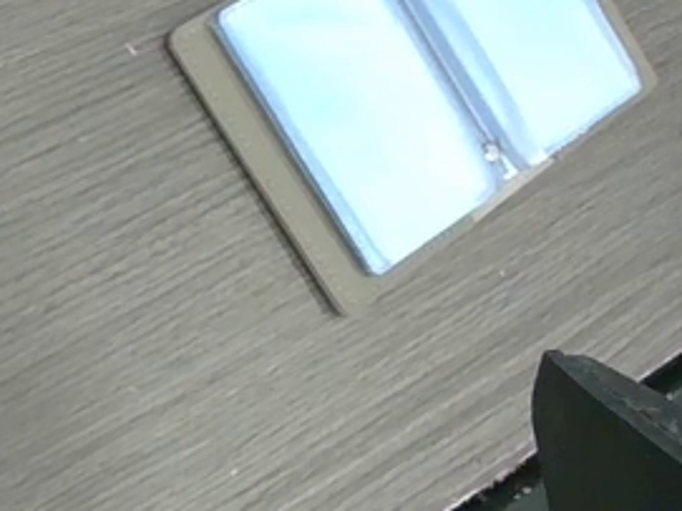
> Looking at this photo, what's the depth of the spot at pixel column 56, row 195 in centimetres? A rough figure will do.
Roughly 31 cm
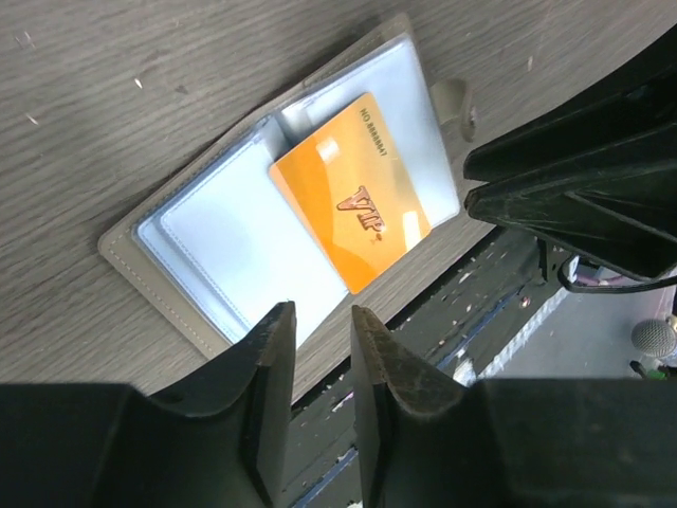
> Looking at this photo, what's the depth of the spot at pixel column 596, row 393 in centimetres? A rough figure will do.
Roughly 3 cm
